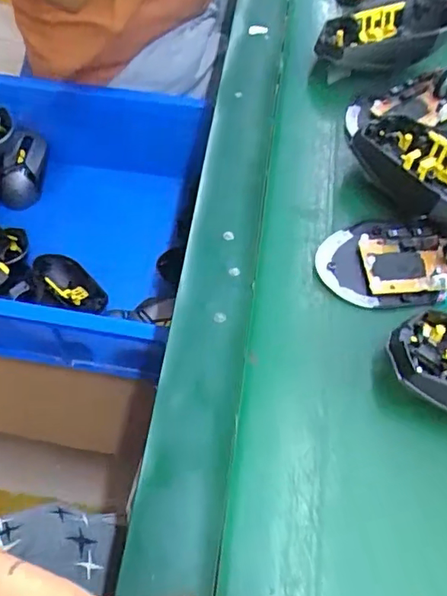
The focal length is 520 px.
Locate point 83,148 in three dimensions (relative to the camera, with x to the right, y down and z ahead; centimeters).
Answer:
(-22.5, -23.9, 85.3)

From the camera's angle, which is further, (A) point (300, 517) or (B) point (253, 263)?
(B) point (253, 263)

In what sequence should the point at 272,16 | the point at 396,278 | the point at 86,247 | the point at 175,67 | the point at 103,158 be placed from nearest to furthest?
the point at 396,278 < the point at 272,16 < the point at 175,67 < the point at 103,158 < the point at 86,247

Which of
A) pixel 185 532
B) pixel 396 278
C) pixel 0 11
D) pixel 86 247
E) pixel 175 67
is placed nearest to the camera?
pixel 185 532

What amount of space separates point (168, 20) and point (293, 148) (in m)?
0.47

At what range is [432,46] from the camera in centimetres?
45.5

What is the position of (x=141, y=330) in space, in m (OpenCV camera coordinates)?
(-0.089, 0.036, 0.560)

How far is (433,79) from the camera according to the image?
454mm

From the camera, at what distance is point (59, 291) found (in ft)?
2.33

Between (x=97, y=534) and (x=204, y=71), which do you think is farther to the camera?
(x=204, y=71)

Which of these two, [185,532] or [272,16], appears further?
[272,16]

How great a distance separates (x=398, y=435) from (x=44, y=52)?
0.78 metres

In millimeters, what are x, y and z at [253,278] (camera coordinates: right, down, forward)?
(20, -13, 362)

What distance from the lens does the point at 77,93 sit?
0.77 meters

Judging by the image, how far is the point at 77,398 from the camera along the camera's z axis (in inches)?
31.28

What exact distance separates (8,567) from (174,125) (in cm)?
69.5

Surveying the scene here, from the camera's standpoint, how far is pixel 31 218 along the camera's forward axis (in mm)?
960

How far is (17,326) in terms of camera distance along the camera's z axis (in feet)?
1.98

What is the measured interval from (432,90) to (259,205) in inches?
7.25

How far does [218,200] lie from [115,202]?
574mm

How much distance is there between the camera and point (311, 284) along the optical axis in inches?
14.28

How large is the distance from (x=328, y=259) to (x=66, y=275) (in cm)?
46.7

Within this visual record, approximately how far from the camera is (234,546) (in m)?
0.27
